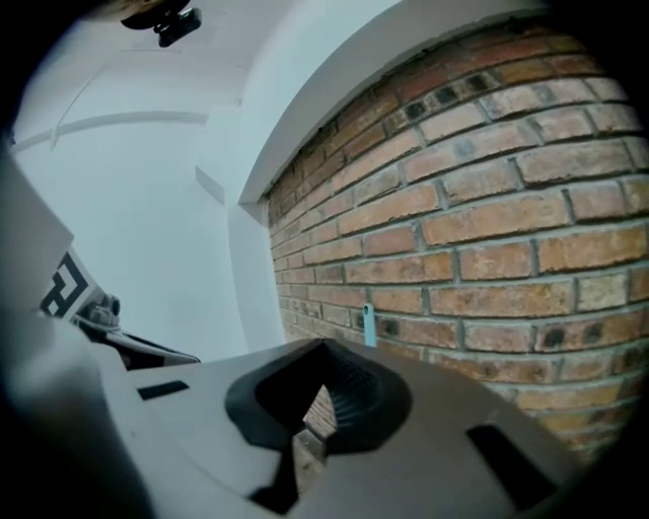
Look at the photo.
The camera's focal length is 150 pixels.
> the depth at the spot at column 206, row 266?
61.9 centimetres.
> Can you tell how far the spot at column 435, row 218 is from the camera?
21.0 centimetres.
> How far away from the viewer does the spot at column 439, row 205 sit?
20.3 centimetres.
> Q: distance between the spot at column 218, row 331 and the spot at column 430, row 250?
85.5 centimetres.
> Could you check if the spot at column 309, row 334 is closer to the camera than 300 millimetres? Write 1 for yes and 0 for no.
0
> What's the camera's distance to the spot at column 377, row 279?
30.4 centimetres.
